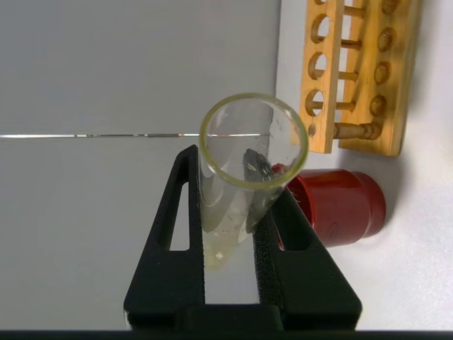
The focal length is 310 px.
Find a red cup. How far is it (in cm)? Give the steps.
Location: (335, 208)
Opposite edges: (322, 169), (365, 237)
Size in pixels = √((365 - 322)² + (237 - 169)²) = 80 px
Real size ≈ 7.6 cm
Depth = focal length · real size / size in pixels = 310 · 7.6 / 80 = 29.4 cm
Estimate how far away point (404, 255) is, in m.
0.279
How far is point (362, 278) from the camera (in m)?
0.326
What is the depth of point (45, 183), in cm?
41.2
